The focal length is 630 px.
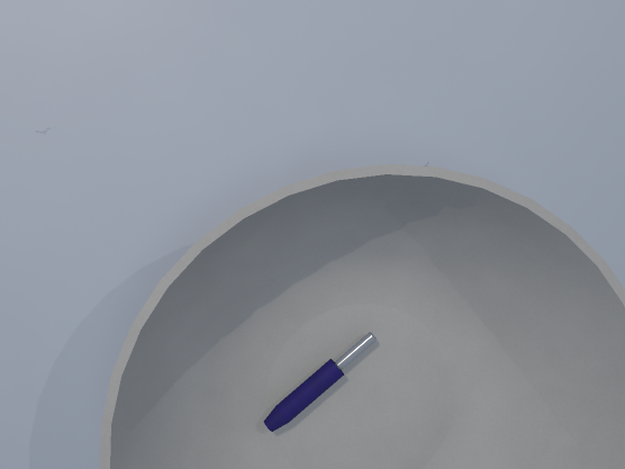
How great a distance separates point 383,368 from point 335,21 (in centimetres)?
13.2

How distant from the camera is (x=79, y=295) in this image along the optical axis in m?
0.233

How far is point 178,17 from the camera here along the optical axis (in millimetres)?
230

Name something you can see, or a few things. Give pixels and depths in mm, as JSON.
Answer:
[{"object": "bowl", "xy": [423, 413], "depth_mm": 248}, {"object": "plug", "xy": [315, 386], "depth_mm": 234}]

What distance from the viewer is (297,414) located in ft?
0.772

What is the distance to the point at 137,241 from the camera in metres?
0.234

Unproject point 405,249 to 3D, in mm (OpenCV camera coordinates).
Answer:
(33, 5, 230)

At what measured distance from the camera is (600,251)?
0.836 feet

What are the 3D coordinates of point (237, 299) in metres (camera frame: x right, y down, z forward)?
(-0.026, 0.023, 0.222)

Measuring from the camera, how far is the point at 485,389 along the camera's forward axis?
0.248 m

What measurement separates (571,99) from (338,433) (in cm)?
15.7

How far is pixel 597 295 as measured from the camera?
8.13 inches

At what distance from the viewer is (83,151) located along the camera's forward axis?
0.230 metres
